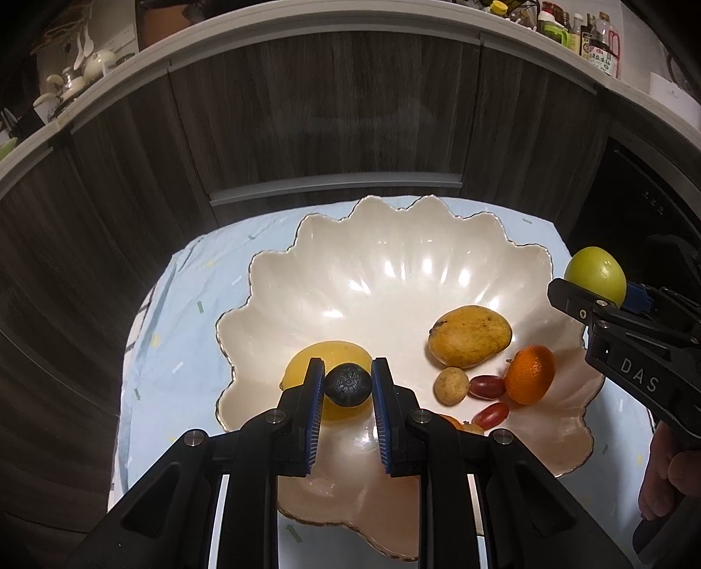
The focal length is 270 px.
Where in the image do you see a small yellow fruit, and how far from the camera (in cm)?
(451,385), 17.4 cm

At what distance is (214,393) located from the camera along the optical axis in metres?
0.20

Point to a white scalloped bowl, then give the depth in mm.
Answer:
(394, 272), 254 mm

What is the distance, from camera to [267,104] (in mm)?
389

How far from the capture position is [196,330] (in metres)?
0.24

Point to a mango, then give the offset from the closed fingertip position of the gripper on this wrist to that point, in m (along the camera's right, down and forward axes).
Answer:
[471,335], offset (0.091, -0.008, 0.052)

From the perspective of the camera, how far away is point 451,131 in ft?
1.45

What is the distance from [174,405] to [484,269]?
31.3 cm

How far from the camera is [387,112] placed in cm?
41.8

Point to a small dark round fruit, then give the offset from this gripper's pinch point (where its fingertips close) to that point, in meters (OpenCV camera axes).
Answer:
[348,385], offset (0.000, 0.003, -0.018)

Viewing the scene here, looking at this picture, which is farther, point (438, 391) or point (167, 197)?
point (167, 197)

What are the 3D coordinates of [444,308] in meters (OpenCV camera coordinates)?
(0.091, 0.010, 0.242)

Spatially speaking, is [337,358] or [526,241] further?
[526,241]

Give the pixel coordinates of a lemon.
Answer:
(302,363)

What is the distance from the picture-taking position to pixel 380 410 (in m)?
0.08

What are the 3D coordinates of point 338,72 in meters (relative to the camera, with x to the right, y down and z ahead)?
(-0.015, -0.396, 0.350)

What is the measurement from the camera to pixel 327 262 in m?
0.24

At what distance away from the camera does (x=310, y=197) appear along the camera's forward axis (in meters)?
0.56

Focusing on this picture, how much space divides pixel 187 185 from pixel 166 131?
14.2cm

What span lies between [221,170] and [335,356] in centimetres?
51.6

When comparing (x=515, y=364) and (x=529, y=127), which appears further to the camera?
(x=529, y=127)
